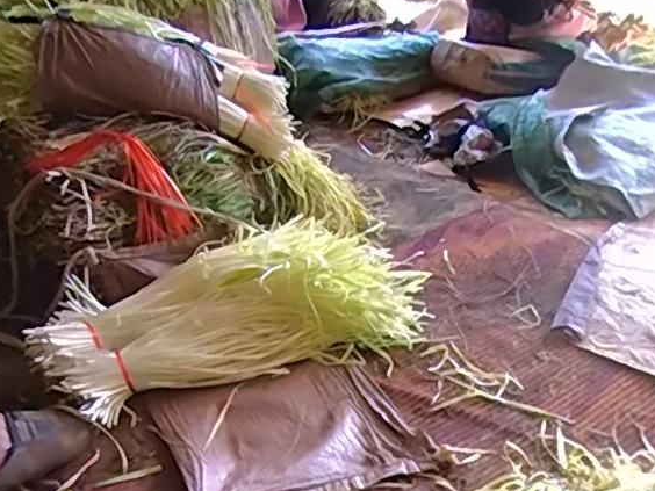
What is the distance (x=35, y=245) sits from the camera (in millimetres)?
1132

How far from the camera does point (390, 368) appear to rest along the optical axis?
3.462 ft

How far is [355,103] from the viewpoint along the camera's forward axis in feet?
7.430

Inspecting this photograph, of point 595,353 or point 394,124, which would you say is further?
point 394,124

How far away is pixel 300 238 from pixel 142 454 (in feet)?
1.512

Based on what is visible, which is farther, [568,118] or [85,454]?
[568,118]

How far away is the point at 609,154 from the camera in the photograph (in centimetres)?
163.8

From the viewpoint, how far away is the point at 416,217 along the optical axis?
5.011ft

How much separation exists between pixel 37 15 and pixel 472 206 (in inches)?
40.44

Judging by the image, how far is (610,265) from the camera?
50.86 inches

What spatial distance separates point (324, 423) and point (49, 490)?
1.263 ft

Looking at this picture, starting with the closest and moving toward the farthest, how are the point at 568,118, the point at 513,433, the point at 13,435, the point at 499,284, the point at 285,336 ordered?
the point at 13,435 < the point at 513,433 < the point at 285,336 < the point at 499,284 < the point at 568,118

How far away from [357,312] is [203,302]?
0.251 metres

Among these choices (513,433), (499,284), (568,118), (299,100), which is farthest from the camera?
(299,100)

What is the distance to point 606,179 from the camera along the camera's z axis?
157.0 cm

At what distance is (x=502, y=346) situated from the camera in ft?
3.661

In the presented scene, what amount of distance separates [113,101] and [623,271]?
1036 mm

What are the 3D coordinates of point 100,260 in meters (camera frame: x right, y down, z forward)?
(-0.398, 0.027, 1.154)

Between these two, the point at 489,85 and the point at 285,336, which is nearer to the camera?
the point at 285,336

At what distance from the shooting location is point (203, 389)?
1.007 meters

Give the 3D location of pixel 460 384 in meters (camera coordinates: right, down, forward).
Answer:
(0.209, 0.219, 1.028)

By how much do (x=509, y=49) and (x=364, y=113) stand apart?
56.8cm

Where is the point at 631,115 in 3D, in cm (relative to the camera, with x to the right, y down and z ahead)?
(81.9, -34.9, 181.6)
